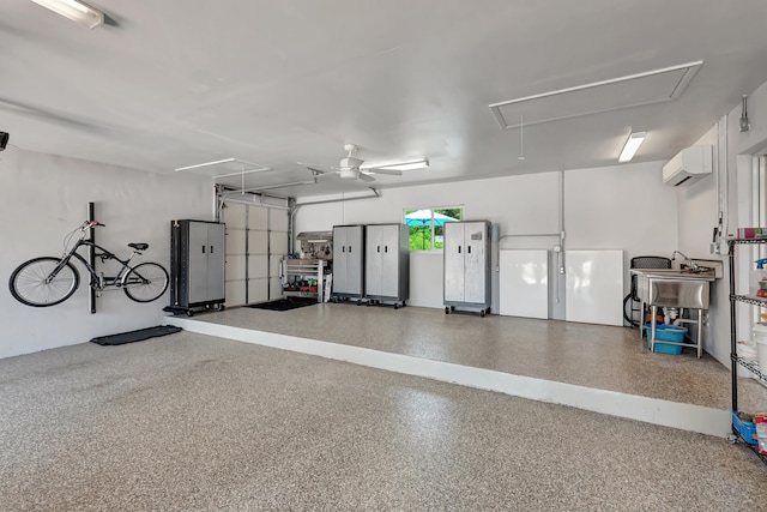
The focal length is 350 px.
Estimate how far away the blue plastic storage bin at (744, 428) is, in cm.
231.6
